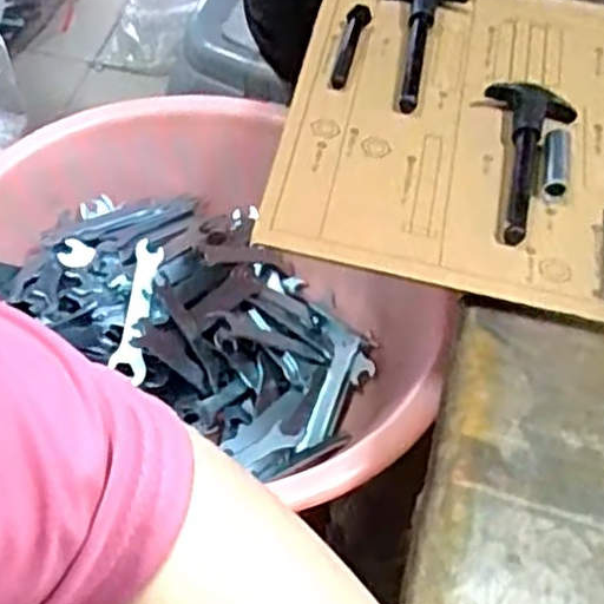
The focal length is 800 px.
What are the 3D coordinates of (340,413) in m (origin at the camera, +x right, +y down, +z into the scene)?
(0.027, 0.087, 0.624)

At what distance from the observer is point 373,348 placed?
643 mm

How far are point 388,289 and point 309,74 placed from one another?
7.18 inches

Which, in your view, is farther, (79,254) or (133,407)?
(79,254)

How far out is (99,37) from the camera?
73.37 inches

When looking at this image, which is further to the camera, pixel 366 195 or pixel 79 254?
pixel 79 254

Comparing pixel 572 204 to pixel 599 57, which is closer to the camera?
pixel 572 204

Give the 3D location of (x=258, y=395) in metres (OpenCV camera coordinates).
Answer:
(-0.036, 0.075, 0.636)

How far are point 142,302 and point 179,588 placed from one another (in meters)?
0.40

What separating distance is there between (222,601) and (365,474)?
26.9 centimetres

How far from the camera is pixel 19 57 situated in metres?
1.75

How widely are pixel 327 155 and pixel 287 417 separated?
199 millimetres

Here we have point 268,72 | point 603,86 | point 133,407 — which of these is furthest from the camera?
point 268,72

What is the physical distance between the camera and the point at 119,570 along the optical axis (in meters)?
0.21

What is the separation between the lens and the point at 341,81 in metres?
0.58

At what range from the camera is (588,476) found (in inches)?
16.47

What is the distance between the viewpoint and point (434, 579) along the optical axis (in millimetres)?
370

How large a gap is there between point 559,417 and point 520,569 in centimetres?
8.8

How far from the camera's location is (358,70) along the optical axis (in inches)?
23.16

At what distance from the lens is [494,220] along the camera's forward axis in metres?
0.51

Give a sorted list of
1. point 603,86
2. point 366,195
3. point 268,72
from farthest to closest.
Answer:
point 268,72 → point 603,86 → point 366,195

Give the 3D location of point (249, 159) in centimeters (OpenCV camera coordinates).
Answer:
(-4.8, -11.7, 69.6)

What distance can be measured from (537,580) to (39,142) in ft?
1.58
